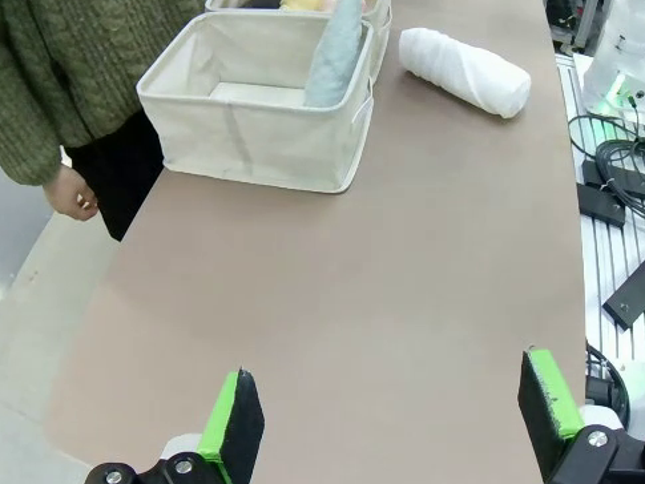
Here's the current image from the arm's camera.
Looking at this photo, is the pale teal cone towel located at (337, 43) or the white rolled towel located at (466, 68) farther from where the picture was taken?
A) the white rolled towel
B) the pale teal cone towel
A
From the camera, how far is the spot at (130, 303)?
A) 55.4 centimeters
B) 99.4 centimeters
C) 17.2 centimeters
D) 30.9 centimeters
A
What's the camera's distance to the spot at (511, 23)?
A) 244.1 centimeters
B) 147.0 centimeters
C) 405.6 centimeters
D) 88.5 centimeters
D
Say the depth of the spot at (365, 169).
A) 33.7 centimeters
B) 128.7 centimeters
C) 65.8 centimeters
C
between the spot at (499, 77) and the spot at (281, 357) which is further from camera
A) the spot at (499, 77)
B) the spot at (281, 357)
A
